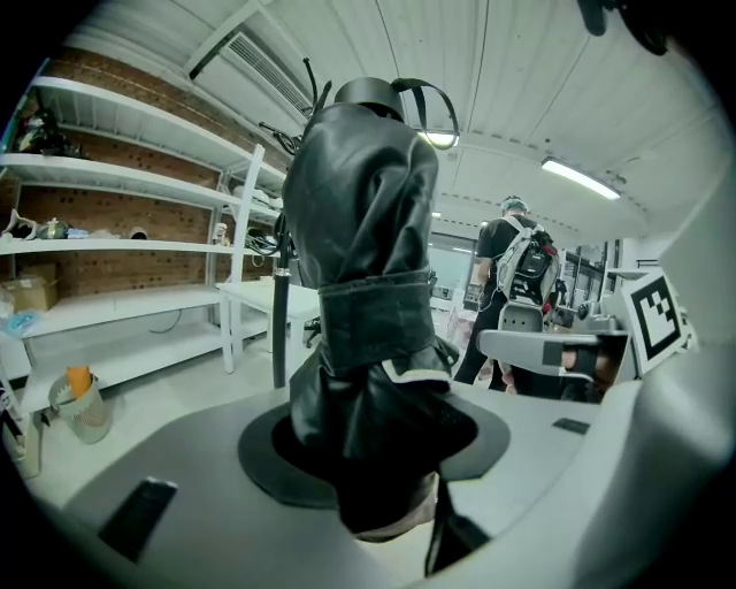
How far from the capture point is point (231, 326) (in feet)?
4.457

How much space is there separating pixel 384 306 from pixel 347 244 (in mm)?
41

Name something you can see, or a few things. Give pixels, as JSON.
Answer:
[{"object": "umbrella", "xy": [369, 266]}]

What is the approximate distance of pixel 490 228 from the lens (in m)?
0.977

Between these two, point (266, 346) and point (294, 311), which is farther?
point (266, 346)

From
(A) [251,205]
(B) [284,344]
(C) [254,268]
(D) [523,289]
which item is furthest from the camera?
(C) [254,268]

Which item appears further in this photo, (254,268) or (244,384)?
(254,268)

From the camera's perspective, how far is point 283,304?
0.537 m

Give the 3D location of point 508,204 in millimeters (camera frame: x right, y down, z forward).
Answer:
(1024, -661, 1001)

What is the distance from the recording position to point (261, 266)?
2.215m

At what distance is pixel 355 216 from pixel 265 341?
216.8cm

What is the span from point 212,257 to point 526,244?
265.6 centimetres

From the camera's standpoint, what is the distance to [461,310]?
159.9cm

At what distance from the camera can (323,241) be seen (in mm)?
99

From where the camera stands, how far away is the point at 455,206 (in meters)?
3.709

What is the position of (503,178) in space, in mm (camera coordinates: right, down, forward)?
(2205, -1906, 2156)

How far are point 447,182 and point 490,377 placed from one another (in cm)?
334.4

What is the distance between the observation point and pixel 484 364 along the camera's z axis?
3.778ft
